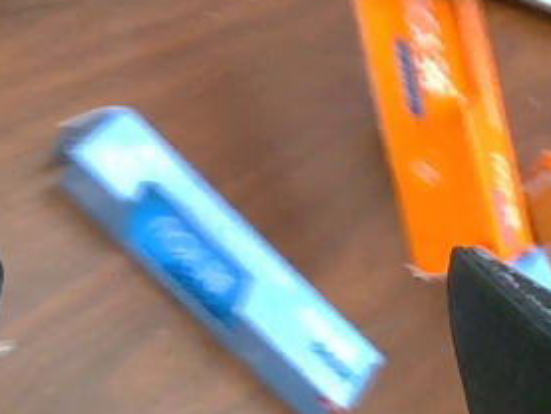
Sliding the orange carton at pixel (x=430, y=54) over to the light blue carton at pixel (x=160, y=209) would move it in the image in this vertical direction: down.
For horizontal centring in the image, the light blue carton at pixel (x=160, y=209) has to move to the right.
direction to move the light blue carton at pixel (x=160, y=209) to reach the orange carton at pixel (x=430, y=54), left or right: right
